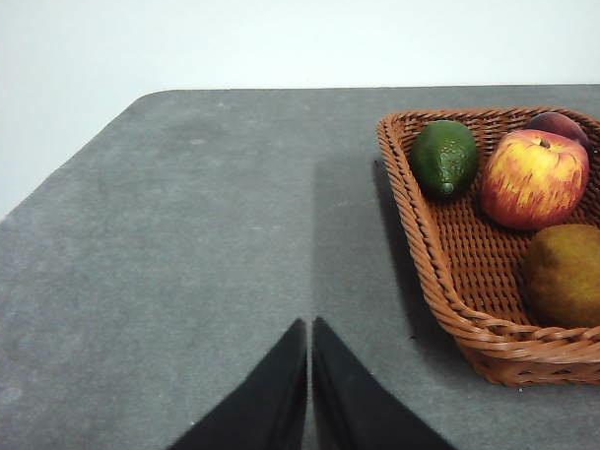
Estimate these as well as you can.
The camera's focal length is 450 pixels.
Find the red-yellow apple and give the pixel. (x=534, y=176)
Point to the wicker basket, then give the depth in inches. (x=450, y=283), 8.6 inches
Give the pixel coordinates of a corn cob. no corn cob in view
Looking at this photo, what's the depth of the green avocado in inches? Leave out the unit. 13.9
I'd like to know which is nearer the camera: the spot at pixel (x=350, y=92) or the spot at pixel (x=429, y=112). spot at pixel (x=429, y=112)
